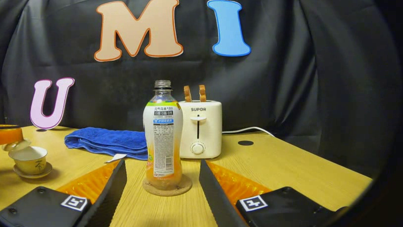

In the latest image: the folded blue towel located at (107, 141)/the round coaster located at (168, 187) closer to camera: The round coaster.
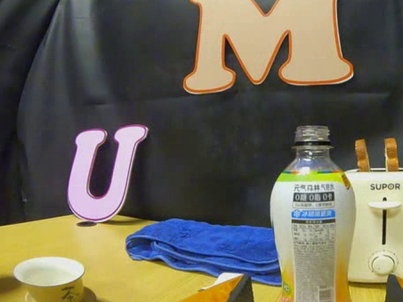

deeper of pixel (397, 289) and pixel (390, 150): Pixel (390, 150).
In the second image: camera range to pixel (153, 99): 76.0 cm.
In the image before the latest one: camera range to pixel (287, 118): 66.0 cm.
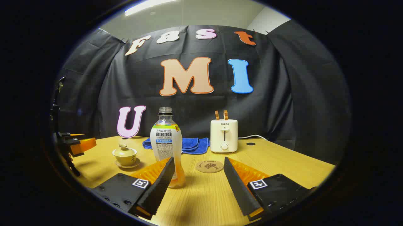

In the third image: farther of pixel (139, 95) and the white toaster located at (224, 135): Pixel (139, 95).
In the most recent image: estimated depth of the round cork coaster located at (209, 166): 31.2 cm.
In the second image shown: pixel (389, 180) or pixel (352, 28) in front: Pixel (389, 180).
